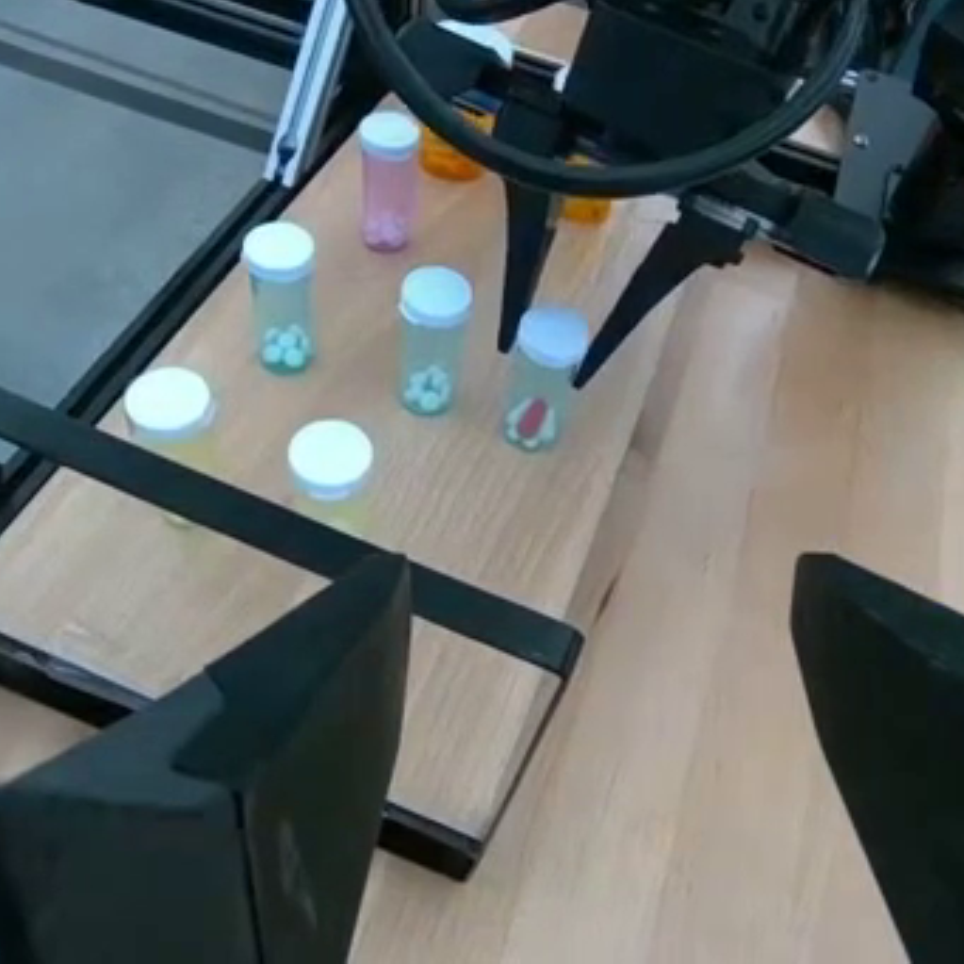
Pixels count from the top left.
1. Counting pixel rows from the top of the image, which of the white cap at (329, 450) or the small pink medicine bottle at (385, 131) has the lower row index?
The small pink medicine bottle
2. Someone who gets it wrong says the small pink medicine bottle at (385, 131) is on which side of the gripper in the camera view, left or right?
Right
